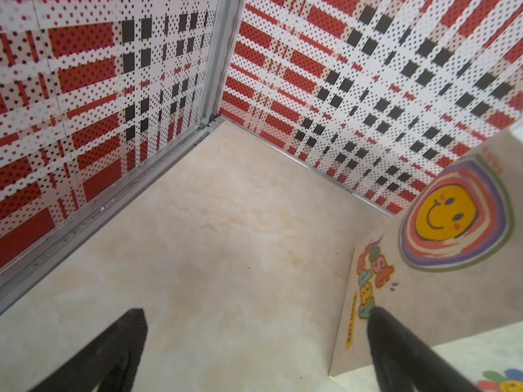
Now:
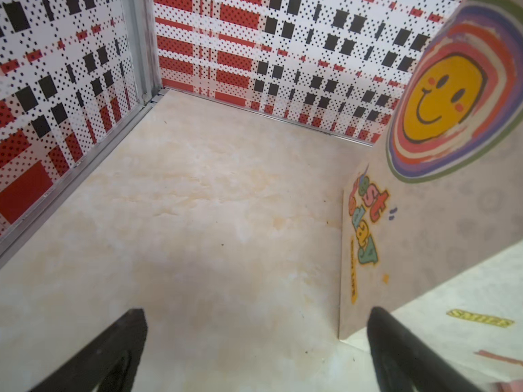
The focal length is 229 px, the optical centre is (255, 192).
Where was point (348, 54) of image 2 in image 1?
[382, 133]
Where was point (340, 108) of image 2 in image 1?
[365, 172]
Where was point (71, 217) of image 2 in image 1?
[139, 213]
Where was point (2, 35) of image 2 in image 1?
[133, 69]
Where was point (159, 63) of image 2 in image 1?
[222, 96]
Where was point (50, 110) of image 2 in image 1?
[140, 122]
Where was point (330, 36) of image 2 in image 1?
[370, 115]
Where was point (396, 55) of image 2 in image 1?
[423, 145]
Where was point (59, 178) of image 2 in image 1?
[126, 173]
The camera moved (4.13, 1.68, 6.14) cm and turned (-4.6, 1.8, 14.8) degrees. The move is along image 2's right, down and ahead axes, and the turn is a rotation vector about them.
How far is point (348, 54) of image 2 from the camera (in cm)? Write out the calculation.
Match in image 1: (382, 133)
Lens distortion: small, but non-square pixels can throw off triangulation
Depth by eye ≈ 41.5 cm
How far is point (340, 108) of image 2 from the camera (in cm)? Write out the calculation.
Match in image 1: (365, 172)
Lens distortion: small, but non-square pixels can throw off triangulation
Depth by eye ≈ 48.8 cm
